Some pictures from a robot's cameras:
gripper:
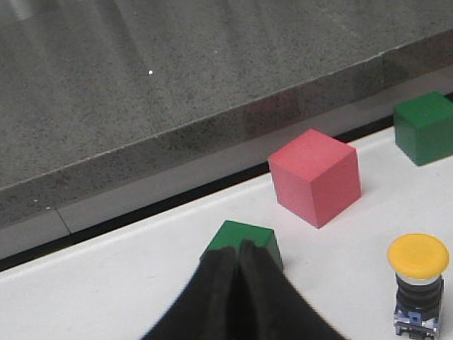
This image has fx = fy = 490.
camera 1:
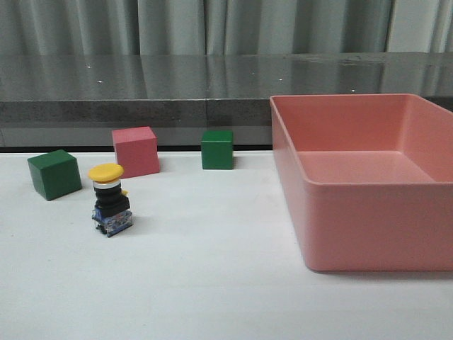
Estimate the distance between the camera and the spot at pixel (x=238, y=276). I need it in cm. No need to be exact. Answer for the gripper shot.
Approx. 10 centimeters.
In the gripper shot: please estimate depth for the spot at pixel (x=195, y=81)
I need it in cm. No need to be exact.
Approx. 55 centimeters.
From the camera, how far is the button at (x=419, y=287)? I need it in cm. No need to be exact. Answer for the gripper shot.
Approx. 32 centimeters.
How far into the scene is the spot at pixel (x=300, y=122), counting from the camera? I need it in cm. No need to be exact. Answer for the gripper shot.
Approx. 51 centimeters.
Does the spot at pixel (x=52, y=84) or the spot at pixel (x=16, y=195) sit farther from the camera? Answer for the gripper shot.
The spot at pixel (x=52, y=84).
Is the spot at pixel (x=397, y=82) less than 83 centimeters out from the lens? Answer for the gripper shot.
Yes.
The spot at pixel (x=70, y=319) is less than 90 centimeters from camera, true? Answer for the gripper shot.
Yes.
